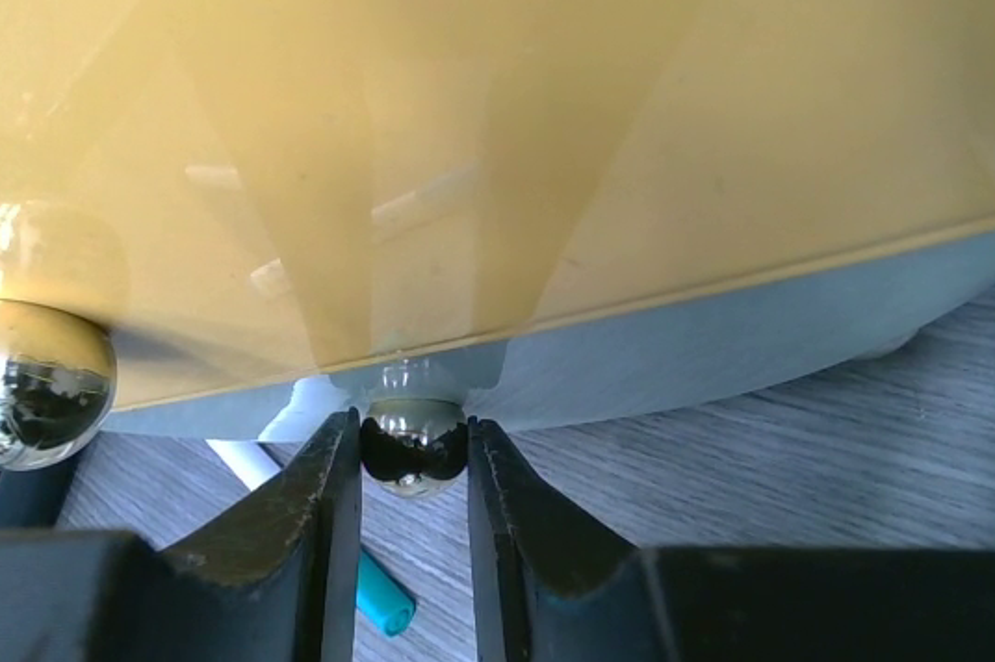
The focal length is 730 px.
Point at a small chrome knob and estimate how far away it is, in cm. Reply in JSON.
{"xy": [13, 379], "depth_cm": 10.5}
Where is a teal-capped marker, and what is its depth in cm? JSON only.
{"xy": [381, 598], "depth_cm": 20.9}
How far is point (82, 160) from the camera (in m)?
0.083
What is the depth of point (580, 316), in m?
0.108
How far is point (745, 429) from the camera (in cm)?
16.5
